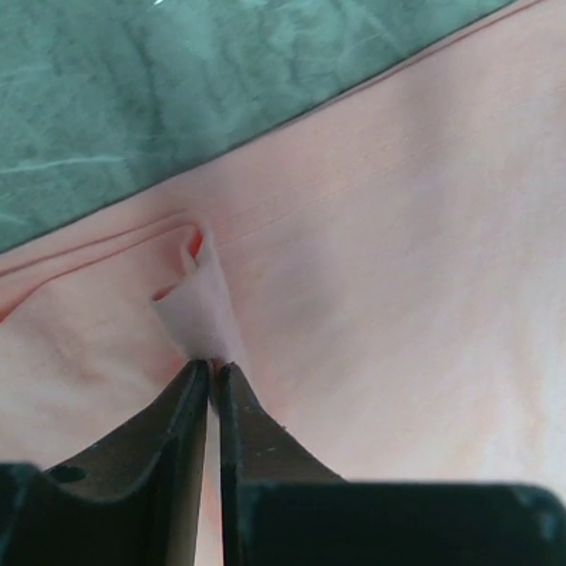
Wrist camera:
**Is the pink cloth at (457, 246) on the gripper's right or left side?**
Right

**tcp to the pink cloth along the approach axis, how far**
Roughly 5.2 cm

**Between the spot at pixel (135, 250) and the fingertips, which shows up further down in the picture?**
The fingertips

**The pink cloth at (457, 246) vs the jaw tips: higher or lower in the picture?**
Higher

